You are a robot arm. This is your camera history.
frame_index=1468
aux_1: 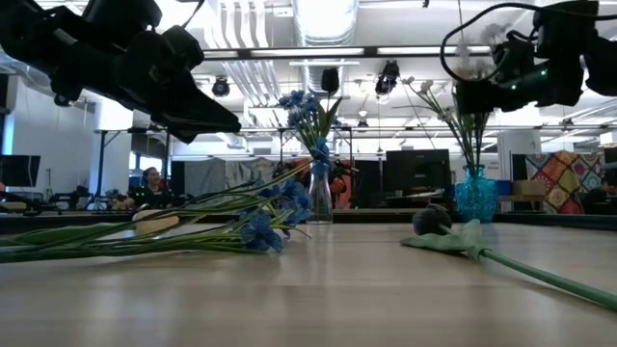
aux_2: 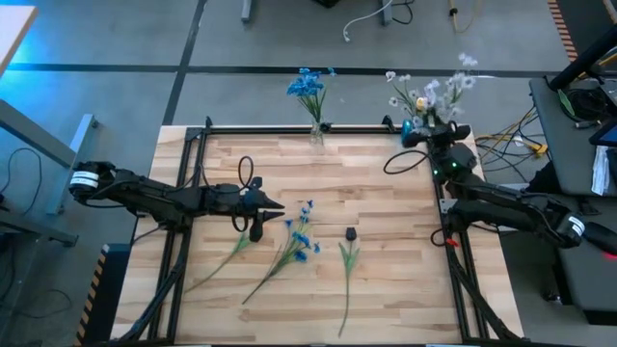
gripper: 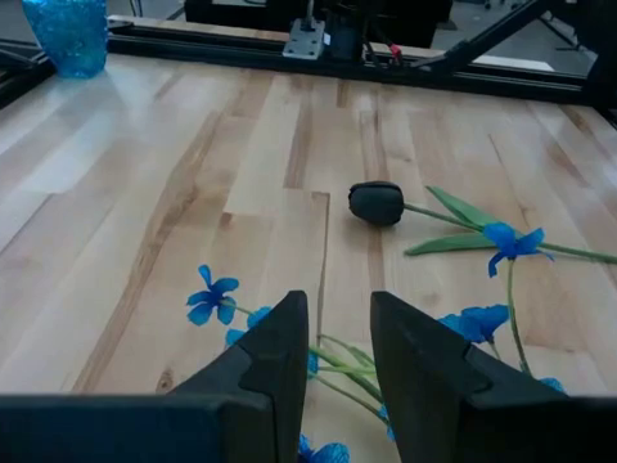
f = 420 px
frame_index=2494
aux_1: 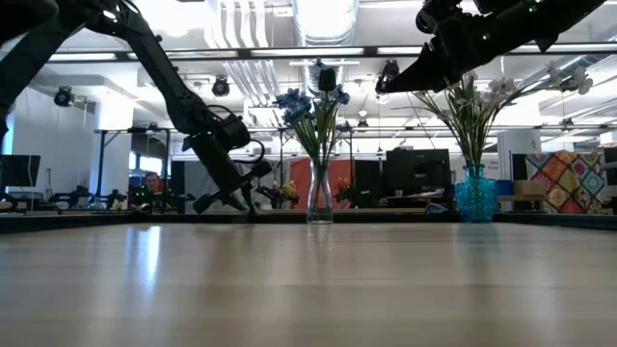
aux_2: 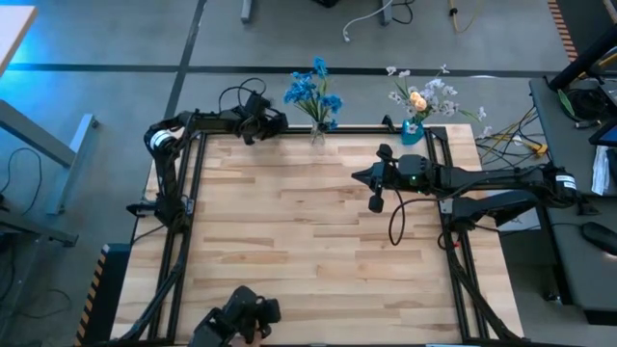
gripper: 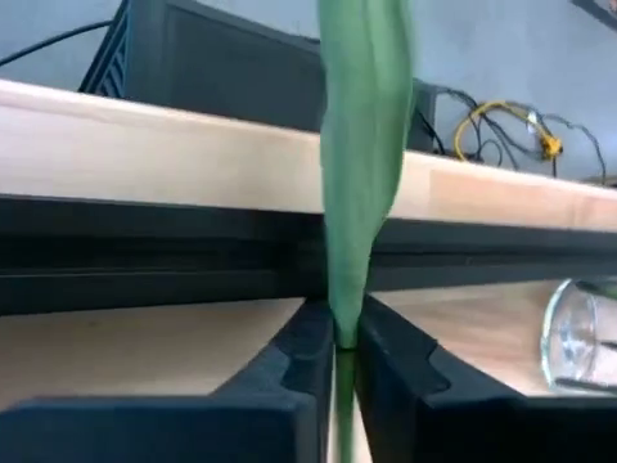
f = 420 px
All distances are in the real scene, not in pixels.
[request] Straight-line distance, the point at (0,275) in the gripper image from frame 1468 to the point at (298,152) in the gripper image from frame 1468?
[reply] Around 27 cm.
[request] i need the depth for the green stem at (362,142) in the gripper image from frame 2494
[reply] Around 8 cm.
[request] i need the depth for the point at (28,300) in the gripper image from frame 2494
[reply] Approximately 8 cm.
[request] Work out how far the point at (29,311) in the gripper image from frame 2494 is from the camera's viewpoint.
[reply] Close to 8 cm.
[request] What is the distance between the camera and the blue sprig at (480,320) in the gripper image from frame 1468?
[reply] Approximately 21 cm.
